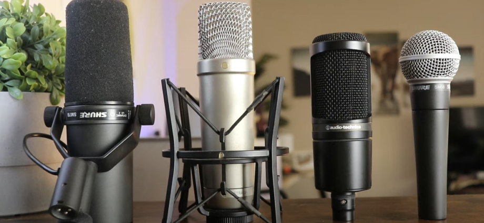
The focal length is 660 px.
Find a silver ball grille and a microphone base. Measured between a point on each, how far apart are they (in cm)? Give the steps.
Silver ball grille: at (431, 50), depth ≈ 56.7 cm
Microphone base: at (343, 206), depth ≈ 56.2 cm
Gap across the image ≈ 15.4 cm
Depth gap = 56.7 - 56.2 = 0.5 cm
Straight-line distance = √(gap across the image² + depth gap²) = √(15.4² + 0.5²) = 15.4 cm
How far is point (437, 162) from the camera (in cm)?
57.0
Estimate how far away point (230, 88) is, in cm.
55.5
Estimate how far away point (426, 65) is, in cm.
56.8
